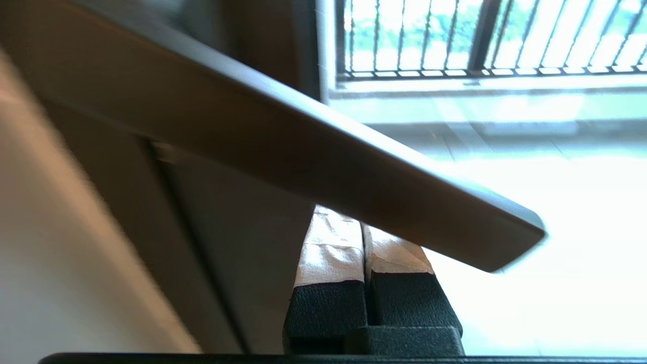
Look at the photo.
From the viewpoint of this photo, the spot at pixel [526, 296] is 119 cm away.
Ranking the spot at pixel [587, 93] and the spot at pixel [584, 225] by depth, the farther comes out as the spot at pixel [587, 93].
The scene depth at the spot at pixel [569, 220] is 144 cm.
The spot at pixel [457, 297] is at a depth of 120 cm.
Going straight from the spot at pixel [526, 296] to the spot at pixel [587, 93] covers 128 cm.
